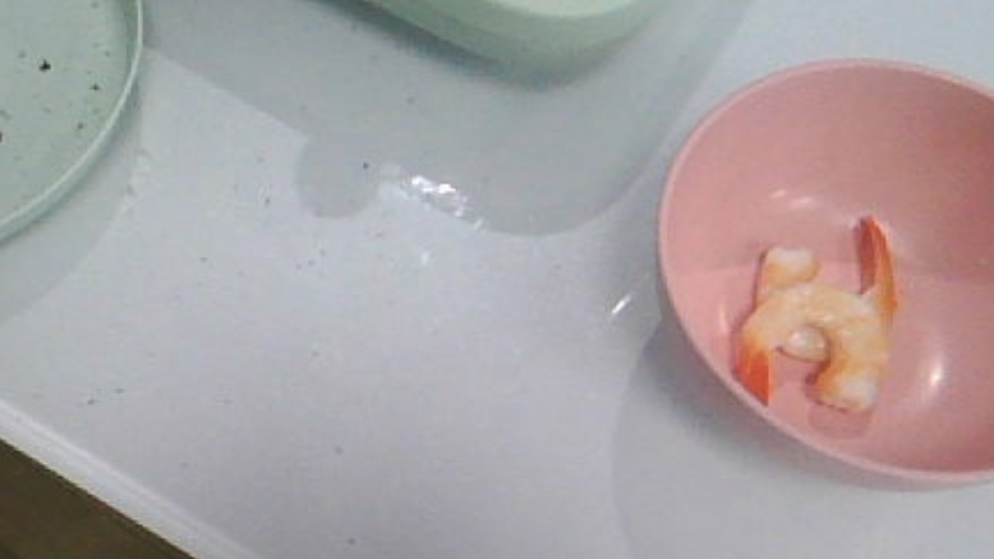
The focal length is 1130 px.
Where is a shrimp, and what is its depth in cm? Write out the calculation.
Pixel: (854, 323)
Edges: (763, 303), (891, 320)
Size in the image = √((891 − 763)² + (320 − 303)²) = 129 px
True size ≈ 4.1 cm
Distance from the camera = focal length × true size / size in the image = 1130 × 4.1 / 129 = 35.9 cm
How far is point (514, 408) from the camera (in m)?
0.36
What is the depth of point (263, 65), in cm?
41.7
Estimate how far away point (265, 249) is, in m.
0.39
